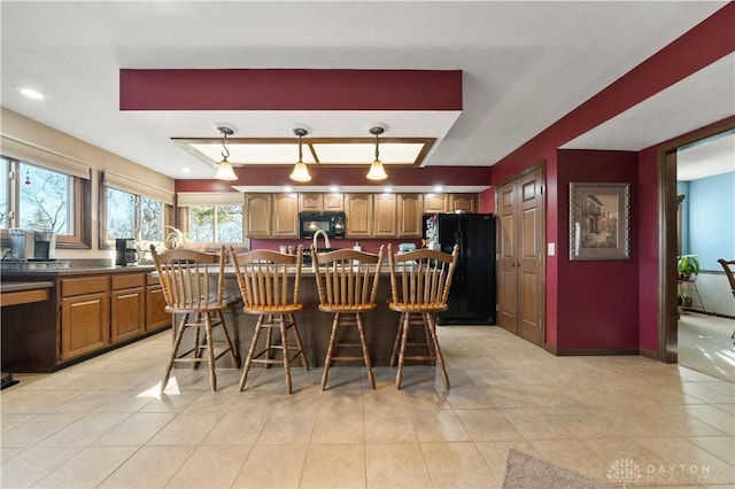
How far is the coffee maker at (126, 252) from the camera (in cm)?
374.8
